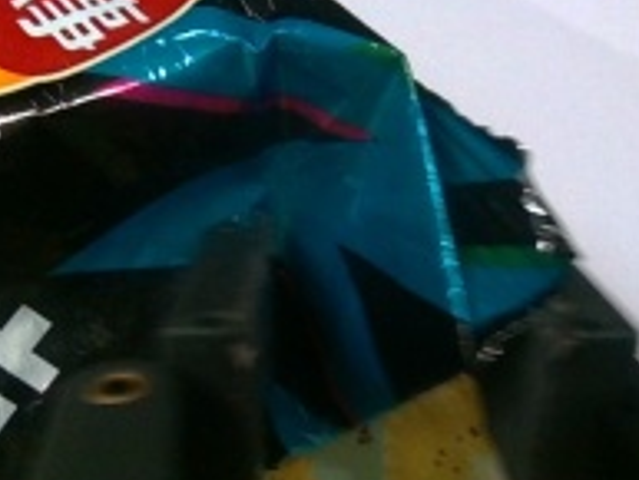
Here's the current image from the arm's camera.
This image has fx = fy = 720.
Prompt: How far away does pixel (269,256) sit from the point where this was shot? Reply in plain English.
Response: From the viewpoint of this photo, pixel (269,256) is 3.5 inches away.

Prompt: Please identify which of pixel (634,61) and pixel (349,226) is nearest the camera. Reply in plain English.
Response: Of pixel (634,61) and pixel (349,226), the shallower in depth is pixel (349,226).

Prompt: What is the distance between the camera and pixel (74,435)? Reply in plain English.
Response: Measured from the camera, pixel (74,435) is 2.5 inches away.

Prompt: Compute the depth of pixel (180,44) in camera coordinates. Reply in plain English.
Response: The range from the camera to pixel (180,44) is 3.4 inches.

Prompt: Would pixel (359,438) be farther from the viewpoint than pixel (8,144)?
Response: yes

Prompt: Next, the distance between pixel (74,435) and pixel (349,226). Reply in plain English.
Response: The 3D distance between pixel (74,435) and pixel (349,226) comes to 1.8 inches.

